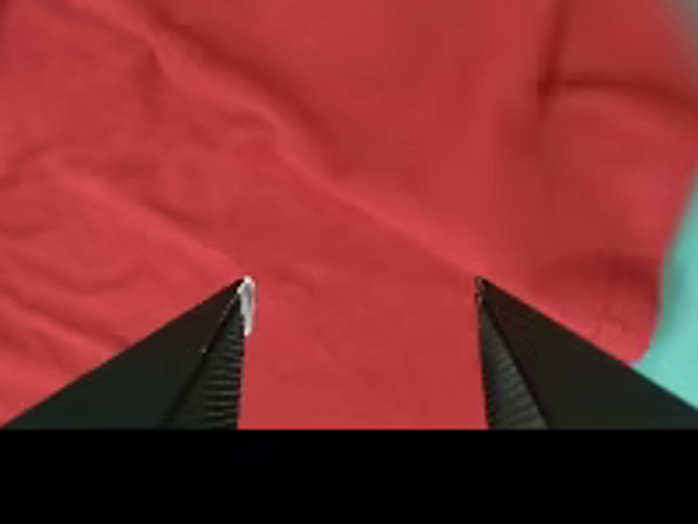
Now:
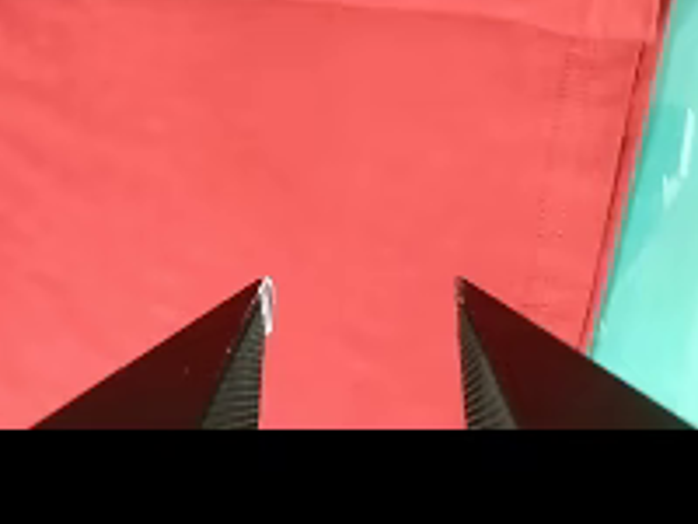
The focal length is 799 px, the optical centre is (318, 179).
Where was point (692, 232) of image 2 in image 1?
out of view
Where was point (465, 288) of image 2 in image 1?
on the gripper
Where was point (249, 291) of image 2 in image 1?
on the gripper
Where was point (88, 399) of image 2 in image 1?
on the gripper
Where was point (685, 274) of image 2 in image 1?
out of view
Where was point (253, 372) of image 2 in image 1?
on the gripper
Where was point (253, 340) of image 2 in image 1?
on the gripper
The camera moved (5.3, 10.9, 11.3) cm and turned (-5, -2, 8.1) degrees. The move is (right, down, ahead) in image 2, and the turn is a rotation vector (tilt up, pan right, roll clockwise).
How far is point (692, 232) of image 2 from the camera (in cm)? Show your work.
In image 1: out of view, so can't triangulate
Estimated depth ≈ 25.7 cm
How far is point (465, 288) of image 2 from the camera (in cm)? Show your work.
In image 1: it moves with the camera, so can't triangulate
Estimated depth ≈ 15.9 cm
